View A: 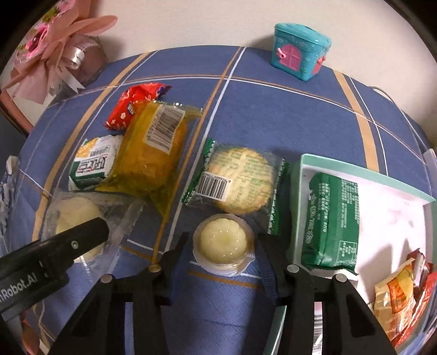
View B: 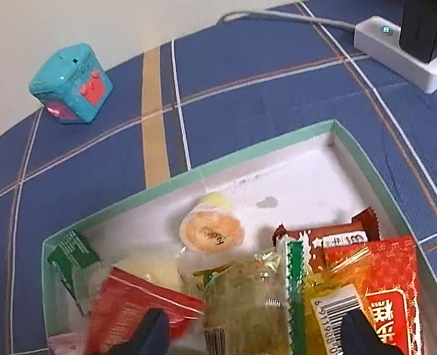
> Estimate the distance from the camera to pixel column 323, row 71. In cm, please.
From where the picture was taken, pixel column 323, row 71 is about 33.2 cm away.
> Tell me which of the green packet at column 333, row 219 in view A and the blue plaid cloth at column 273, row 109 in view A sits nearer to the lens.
When the green packet at column 333, row 219 in view A and the blue plaid cloth at column 273, row 109 in view A are compared by distance to the camera, the closer is the green packet.
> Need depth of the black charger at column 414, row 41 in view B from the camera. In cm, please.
From the lens, the black charger at column 414, row 41 in view B is about 26.4 cm away.
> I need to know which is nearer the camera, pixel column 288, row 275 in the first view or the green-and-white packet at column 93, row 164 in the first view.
Weighing pixel column 288, row 275 in the first view against the green-and-white packet at column 93, row 164 in the first view for camera distance, the nearer is pixel column 288, row 275 in the first view.
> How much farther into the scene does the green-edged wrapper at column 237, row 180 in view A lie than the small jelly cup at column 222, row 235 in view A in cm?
With the small jelly cup at column 222, row 235 in view A set to zero depth, the green-edged wrapper at column 237, row 180 in view A sits at 2.1 cm.
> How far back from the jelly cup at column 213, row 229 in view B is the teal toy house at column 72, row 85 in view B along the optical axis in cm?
Along the optical axis, the teal toy house at column 72, row 85 in view B is offset behind the jelly cup at column 213, row 229 in view B by 12.5 cm.
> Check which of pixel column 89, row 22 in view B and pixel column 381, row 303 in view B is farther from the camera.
Checking pixel column 89, row 22 in view B against pixel column 381, row 303 in view B, the farther from the camera turns out to be pixel column 89, row 22 in view B.
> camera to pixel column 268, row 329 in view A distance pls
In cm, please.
The z-distance from the camera to pixel column 268, row 329 in view A is 9.7 cm.
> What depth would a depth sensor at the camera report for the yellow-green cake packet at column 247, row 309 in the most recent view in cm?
The depth at the yellow-green cake packet at column 247, row 309 in the most recent view is 14.6 cm.
